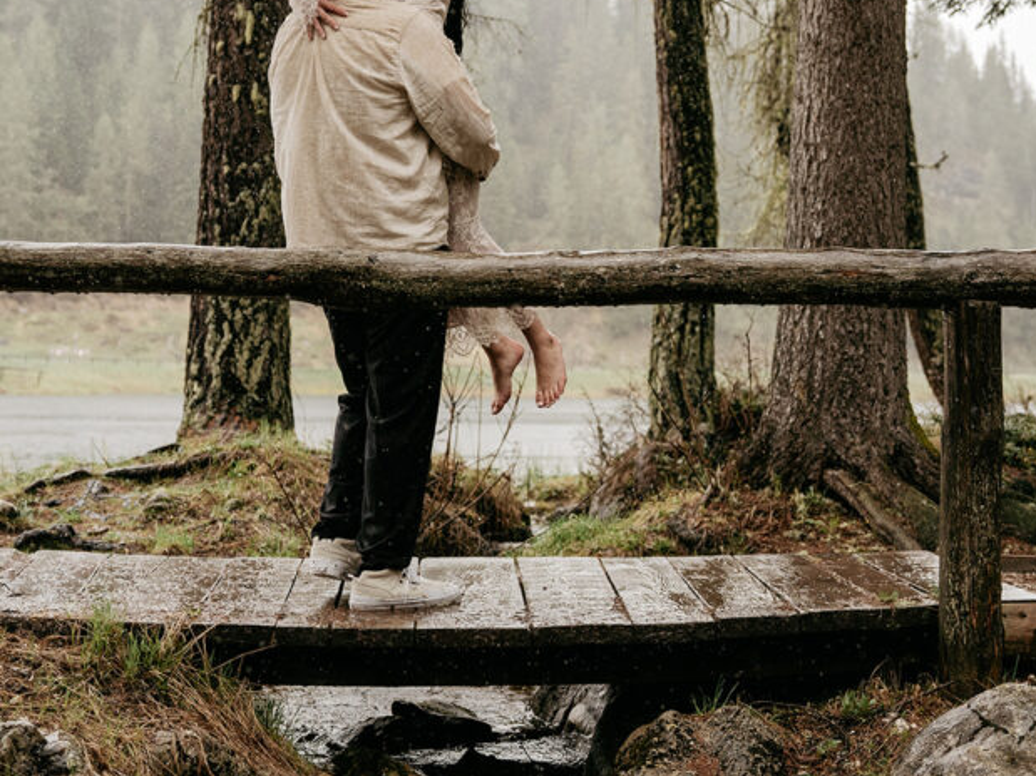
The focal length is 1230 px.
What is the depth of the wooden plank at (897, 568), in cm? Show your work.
Opposite edges: (864, 553), (937, 601)
True size: about 34.7 cm
Apparent size = sqrt((937 - 864)^2 + (601 - 553)^2) = 87 px
Distance from the camera = focal length * true size / apparent size = 1230 * 34.7 / 87 = 490.6 cm
